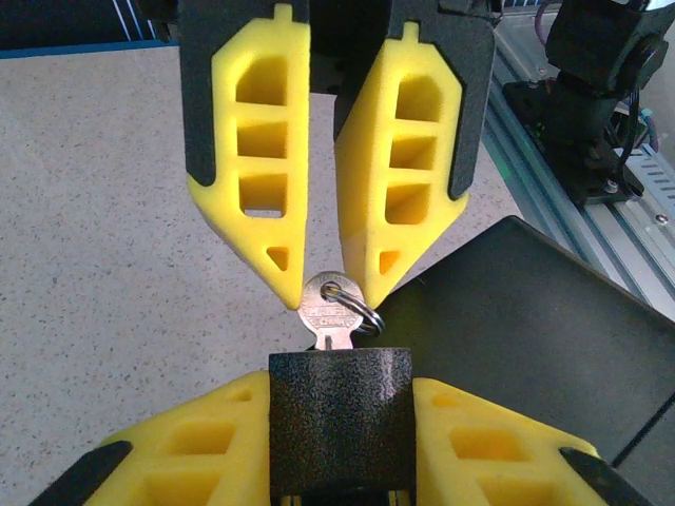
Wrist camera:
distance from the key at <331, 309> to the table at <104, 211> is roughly 14.6 inches
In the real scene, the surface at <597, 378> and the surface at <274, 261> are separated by 3.7 inches, point to point.
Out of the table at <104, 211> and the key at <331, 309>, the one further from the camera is the table.
